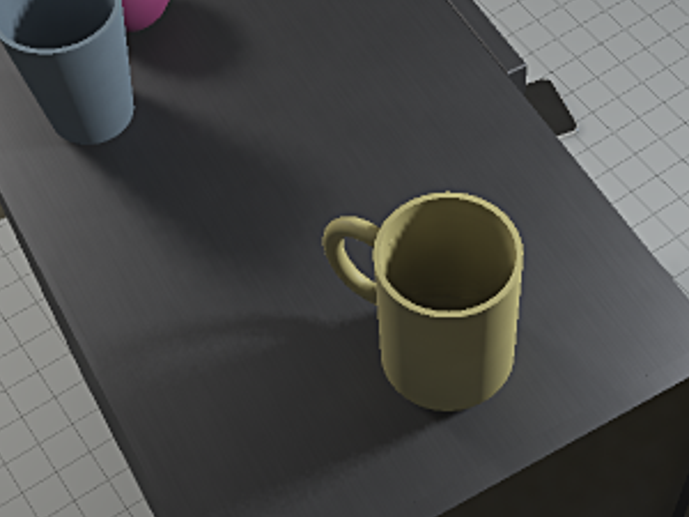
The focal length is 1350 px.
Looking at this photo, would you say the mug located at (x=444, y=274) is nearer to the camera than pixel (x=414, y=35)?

Yes

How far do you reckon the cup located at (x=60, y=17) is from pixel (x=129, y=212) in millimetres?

118

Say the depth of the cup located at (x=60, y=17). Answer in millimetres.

773

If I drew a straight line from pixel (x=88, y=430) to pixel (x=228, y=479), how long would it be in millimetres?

543

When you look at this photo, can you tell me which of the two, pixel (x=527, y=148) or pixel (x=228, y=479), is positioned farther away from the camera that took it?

pixel (x=527, y=148)

